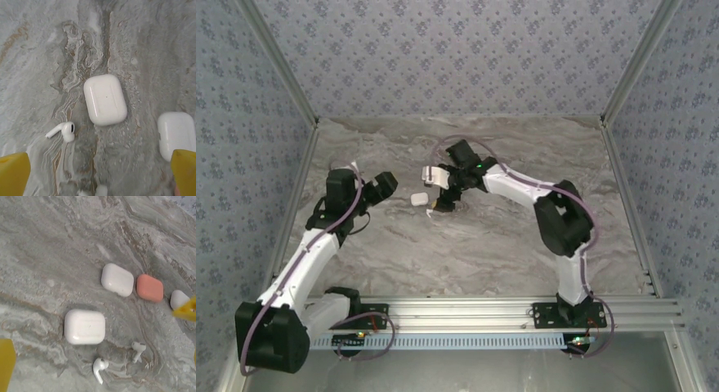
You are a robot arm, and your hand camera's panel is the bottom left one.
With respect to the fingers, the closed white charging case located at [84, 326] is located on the left.
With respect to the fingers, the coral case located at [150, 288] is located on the right.
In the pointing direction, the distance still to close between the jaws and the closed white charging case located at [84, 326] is 14 cm.
